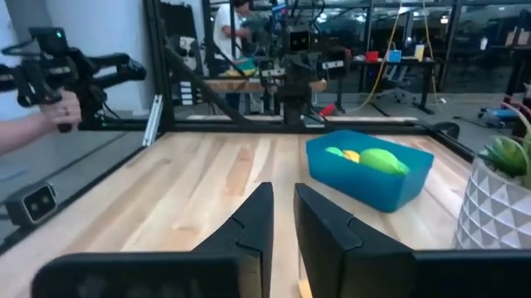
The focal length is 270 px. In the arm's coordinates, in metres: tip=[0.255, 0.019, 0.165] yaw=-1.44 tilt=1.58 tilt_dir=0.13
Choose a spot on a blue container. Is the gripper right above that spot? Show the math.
Blue container: at (382, 189)
Where the gripper would land: below the image
Error right in the image ≈ 0.159 m
Error up in the image ≈ 0.253 m
Image right, in the arm's axes = (cos(yaw), sin(yaw)) = (cos(-1.44), sin(-1.44)) = (0.130, -0.991)
Image up, in the arm's axes = (-sin(yaw), cos(yaw)) = (0.991, 0.130)
Move = error right * image right + error up * image up = 0.159 * (0.130, -0.991) + 0.253 * (0.991, 0.130) = (0.271, -0.125) m
Goal = tip + move = (0.255, 0.019) + (0.271, -0.125) = (0.526, -0.106) m
Distance to move = sqrt(0.271^2 + (-0.125)^2) = 0.298 m
Lined up (within 0.02 m)? 0.298 >= 0.02, so no
